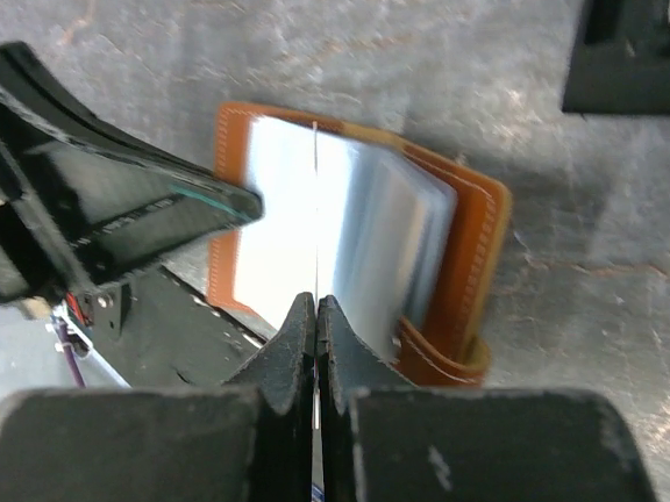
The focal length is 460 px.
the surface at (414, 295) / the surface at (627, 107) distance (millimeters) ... 85
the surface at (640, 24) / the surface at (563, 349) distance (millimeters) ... 101
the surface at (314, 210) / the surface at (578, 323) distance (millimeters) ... 102
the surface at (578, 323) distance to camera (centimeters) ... 15.0
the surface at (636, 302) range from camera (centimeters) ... 13.9
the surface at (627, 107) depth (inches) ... 3.5
